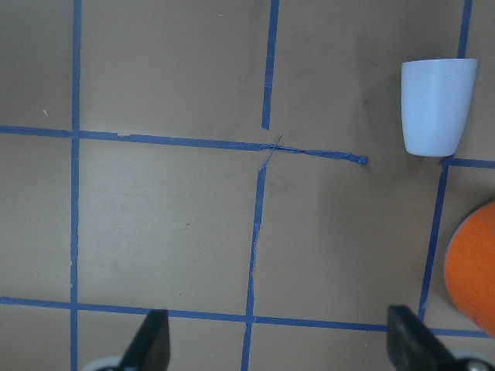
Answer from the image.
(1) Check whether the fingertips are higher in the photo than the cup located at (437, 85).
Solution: No.
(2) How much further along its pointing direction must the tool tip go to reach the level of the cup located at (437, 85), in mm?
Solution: About 248 mm along the axis.
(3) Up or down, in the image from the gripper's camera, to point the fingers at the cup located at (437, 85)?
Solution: Up in the wrist-cam view.
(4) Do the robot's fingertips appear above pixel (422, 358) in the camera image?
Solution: Yes.
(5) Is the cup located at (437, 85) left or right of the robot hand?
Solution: Right, that's it.
